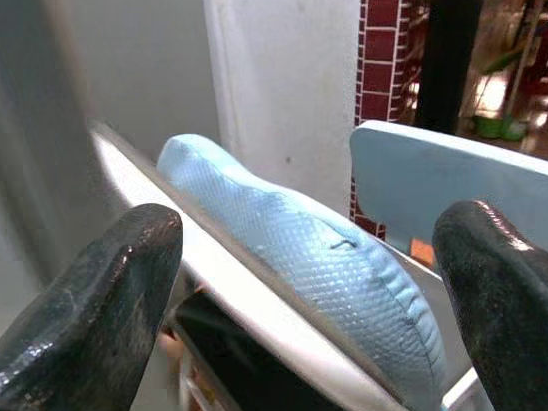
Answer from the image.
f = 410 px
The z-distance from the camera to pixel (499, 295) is 72 mm.
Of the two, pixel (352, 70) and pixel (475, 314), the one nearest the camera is pixel (475, 314).
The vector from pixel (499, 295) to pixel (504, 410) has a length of 22 mm.
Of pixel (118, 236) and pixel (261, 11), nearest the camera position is pixel (118, 236).
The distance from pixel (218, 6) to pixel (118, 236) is 782 mm.
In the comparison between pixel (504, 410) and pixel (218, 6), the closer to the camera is pixel (504, 410).
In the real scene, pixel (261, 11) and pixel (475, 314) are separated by 774 mm, point to point.
